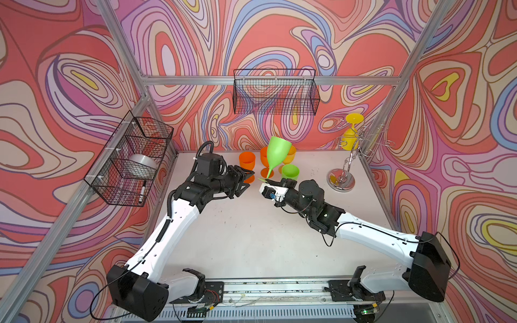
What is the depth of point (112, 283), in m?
0.38
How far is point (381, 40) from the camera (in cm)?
83.0
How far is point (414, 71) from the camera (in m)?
0.88
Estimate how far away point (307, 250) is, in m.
0.86
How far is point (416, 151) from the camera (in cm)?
85.1
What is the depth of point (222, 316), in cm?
69.8
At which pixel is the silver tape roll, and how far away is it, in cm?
(138, 165), 71.0 cm
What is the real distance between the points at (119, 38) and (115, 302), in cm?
90.1
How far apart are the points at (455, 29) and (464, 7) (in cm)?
6.1
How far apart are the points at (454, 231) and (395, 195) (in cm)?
32.0
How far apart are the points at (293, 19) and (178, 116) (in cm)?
72.3
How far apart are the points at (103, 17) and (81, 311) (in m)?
0.99
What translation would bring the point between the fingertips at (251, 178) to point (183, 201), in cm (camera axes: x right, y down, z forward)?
-15.8, 4.8, -23.9
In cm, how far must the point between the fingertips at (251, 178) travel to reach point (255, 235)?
30.7
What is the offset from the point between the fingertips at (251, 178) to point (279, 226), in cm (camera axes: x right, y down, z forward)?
12.5, 23.2, 18.8
